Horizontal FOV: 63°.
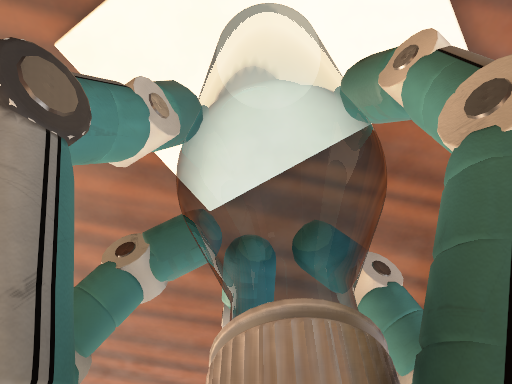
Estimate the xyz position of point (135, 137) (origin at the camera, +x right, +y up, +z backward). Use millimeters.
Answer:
(-25, 11, -87)

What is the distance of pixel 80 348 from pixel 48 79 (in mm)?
77

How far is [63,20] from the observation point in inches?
11.34

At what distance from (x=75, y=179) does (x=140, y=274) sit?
0.892 ft

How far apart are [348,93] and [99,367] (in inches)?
21.53

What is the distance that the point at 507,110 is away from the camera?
0.058m

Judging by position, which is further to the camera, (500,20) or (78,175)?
(78,175)

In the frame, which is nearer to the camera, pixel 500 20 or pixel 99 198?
pixel 500 20

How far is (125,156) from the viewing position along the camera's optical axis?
9.0cm

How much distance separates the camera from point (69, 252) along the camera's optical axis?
55 millimetres

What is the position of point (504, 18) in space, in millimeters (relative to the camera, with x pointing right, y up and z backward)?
(169, 118, -284)

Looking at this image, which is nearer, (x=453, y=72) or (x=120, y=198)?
(x=453, y=72)

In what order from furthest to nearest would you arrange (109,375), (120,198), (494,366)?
(109,375), (120,198), (494,366)

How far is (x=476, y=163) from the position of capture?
5.7 centimetres

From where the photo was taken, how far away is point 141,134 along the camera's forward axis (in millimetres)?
89

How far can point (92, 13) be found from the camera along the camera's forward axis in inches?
11.01

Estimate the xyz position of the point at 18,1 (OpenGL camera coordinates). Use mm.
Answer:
(-160, 128, -281)

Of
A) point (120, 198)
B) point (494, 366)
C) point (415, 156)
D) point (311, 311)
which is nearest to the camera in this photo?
point (494, 366)

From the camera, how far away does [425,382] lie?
46 millimetres

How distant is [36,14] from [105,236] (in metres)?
0.204

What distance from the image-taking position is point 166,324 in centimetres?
48.5

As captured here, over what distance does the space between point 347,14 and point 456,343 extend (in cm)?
27.2

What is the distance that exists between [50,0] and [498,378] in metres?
0.324
